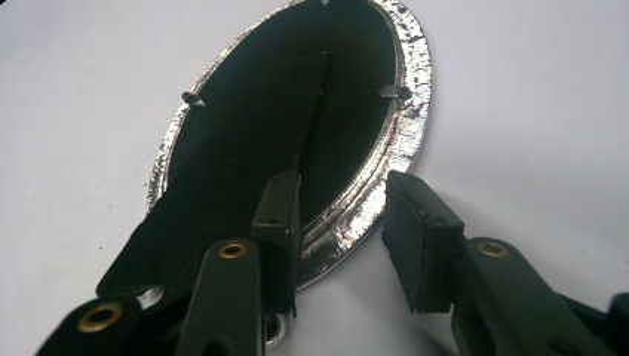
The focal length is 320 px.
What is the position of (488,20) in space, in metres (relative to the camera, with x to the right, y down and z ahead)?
(0.082, -0.074, 0.150)

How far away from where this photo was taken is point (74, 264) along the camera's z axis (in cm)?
15.1

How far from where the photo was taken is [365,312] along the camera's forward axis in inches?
4.06

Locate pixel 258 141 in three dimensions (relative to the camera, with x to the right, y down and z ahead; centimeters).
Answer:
(-2.3, -1.5, 13.4)

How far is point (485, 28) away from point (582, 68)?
0.044 m

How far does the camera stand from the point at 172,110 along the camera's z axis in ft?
0.620

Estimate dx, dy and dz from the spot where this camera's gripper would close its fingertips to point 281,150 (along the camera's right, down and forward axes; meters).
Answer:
(-0.021, -0.017, 0.012)

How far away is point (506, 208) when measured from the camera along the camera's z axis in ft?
0.348

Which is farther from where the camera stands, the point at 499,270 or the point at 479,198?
the point at 479,198

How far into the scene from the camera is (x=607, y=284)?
8.8 centimetres

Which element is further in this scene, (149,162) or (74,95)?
(74,95)

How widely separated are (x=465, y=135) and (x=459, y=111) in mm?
12

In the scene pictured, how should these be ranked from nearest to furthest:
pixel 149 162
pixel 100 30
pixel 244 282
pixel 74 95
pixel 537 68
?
1. pixel 244 282
2. pixel 537 68
3. pixel 149 162
4. pixel 74 95
5. pixel 100 30

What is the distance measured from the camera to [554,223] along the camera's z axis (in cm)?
10.0

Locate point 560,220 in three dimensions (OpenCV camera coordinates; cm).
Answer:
(7.6, 1.3, 9.9)

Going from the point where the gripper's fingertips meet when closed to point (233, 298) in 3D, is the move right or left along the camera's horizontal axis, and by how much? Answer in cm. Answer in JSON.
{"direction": "left", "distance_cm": 2.3}

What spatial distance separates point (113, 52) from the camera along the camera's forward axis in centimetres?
25.0

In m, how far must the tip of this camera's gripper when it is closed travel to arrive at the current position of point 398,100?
0.040

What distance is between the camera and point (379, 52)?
0.137 metres

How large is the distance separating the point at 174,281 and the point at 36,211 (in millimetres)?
139

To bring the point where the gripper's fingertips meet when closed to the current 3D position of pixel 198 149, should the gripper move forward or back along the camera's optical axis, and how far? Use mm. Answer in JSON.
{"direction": "forward", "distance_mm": 40}

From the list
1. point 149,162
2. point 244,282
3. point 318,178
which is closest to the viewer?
point 244,282

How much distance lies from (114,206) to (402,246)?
0.148 metres

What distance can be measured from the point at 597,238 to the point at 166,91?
21.7 cm

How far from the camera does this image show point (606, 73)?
0.391 feet

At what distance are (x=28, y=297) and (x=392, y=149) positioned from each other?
0.582ft

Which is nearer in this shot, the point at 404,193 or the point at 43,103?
the point at 404,193
